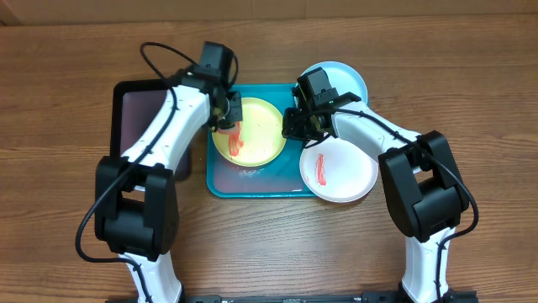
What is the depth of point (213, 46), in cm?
69.0
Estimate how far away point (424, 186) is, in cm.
53.4
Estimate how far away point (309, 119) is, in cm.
81.0
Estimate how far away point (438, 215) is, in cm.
51.8
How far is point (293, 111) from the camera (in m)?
0.86
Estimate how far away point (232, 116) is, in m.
0.80
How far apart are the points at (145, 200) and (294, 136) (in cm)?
44.7
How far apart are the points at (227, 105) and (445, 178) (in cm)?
43.0
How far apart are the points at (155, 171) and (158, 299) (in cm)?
26.5
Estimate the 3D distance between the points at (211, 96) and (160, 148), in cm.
15.5
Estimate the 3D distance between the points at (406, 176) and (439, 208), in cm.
6.4
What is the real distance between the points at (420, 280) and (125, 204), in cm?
47.2
